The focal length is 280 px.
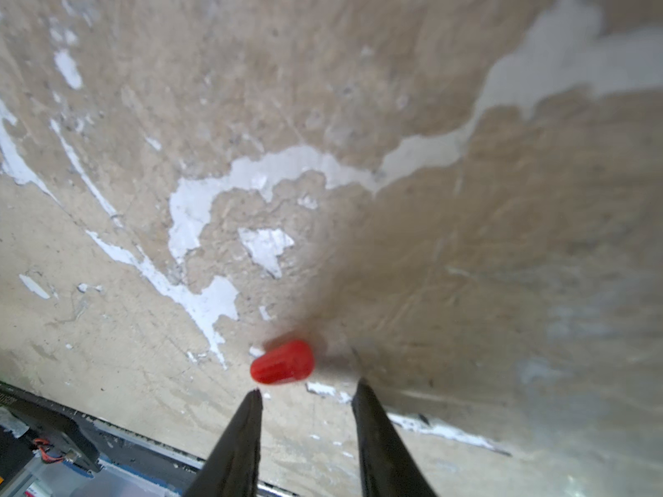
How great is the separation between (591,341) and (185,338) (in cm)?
12.6

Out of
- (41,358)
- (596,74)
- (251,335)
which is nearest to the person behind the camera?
(596,74)

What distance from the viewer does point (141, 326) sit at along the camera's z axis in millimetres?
116

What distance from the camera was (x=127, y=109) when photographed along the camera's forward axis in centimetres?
6.6

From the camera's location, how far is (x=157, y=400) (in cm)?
15.1

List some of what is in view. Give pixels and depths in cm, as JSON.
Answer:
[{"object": "table", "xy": [384, 85], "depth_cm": 5.1}]

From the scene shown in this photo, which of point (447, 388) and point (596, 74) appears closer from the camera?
point (596, 74)

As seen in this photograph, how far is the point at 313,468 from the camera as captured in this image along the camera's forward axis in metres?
0.136

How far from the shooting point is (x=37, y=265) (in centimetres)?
11.6

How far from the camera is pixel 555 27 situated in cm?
4.3

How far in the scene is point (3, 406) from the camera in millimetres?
237

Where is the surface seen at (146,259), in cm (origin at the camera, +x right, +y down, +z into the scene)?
(-6.6, 0.4, 9.3)

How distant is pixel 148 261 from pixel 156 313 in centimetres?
2.6

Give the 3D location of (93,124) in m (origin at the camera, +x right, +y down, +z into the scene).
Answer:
(-0.065, -0.032, 0.071)

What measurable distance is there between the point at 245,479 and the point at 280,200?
2.70 inches

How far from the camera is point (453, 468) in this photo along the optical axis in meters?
0.103

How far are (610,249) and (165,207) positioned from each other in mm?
103

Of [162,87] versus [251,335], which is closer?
[162,87]
